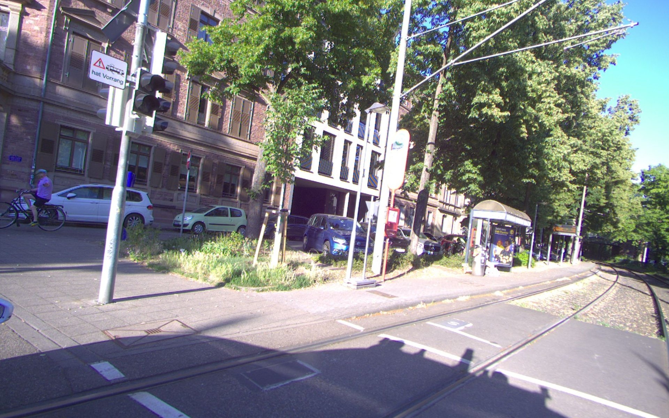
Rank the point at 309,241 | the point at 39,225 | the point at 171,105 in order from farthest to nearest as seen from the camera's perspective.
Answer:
1. the point at 309,241
2. the point at 39,225
3. the point at 171,105

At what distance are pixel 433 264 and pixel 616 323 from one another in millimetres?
6535

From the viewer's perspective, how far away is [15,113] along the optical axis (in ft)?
46.4

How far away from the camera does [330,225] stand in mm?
12665

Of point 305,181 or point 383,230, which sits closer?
point 383,230

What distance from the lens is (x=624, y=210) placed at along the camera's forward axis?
40.1 metres

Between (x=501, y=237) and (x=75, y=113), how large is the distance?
20197 mm

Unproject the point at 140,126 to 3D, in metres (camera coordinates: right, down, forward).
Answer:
(-2.58, -1.16, 4.55)

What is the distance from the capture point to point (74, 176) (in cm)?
1550

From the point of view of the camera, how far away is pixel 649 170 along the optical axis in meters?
40.6

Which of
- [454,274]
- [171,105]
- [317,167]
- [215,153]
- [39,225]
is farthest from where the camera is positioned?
[317,167]

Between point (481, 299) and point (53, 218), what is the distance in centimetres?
1262

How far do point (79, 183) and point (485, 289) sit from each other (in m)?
14.5

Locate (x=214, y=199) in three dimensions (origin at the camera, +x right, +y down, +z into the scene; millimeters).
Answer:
(-7268, -1061, 20551)

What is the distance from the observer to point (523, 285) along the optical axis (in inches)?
491

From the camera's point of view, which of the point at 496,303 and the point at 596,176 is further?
the point at 596,176

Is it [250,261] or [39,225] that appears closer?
[250,261]

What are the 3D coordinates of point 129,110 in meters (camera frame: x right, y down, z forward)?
(-2.73, -1.37, 4.54)

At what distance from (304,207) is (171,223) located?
52.9 feet

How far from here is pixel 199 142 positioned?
19.5m

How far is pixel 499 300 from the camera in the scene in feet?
29.9

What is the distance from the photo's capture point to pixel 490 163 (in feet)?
51.4

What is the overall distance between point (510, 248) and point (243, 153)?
15962 mm
